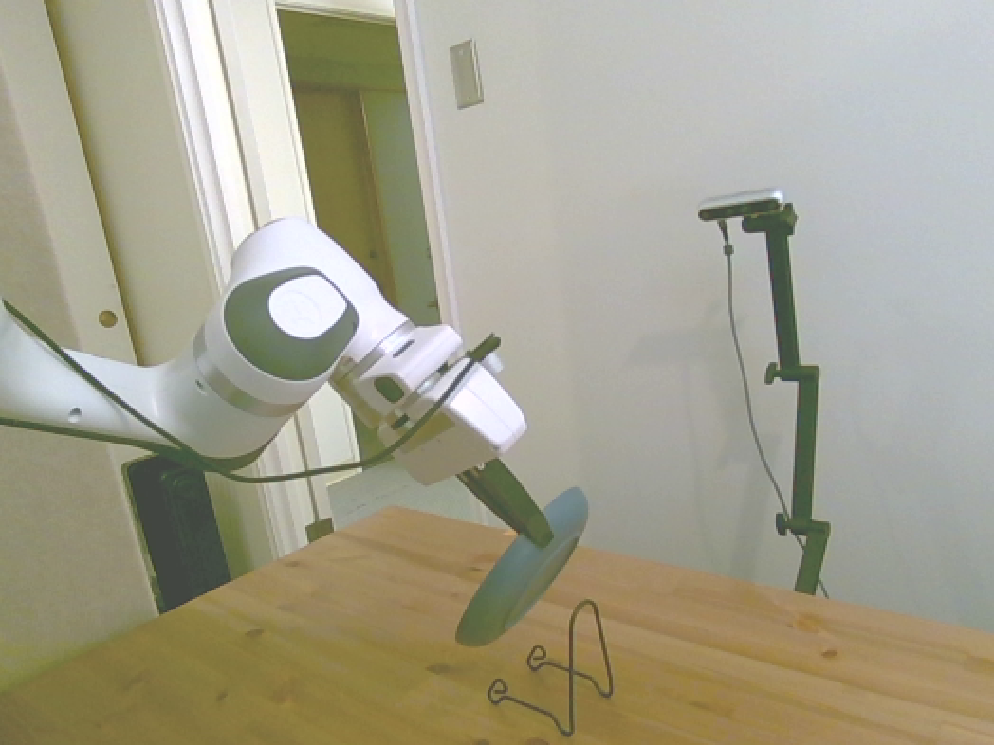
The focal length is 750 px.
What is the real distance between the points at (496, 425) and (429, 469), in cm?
14.5
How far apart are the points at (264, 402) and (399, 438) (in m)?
0.176
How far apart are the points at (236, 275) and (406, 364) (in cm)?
14.2
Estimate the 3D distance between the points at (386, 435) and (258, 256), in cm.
20.5
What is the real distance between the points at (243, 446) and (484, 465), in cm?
19.3
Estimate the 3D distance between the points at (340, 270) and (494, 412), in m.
0.171
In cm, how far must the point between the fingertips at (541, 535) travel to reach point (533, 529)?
1.6
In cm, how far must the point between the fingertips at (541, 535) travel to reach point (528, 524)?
2.3
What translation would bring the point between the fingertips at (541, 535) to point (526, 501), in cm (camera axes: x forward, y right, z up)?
-1.5, -1.4, 3.2
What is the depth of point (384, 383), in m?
0.577
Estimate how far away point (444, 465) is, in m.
0.653
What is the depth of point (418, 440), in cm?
65.7
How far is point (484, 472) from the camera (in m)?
0.633
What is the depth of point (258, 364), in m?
0.507
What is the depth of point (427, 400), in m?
0.564
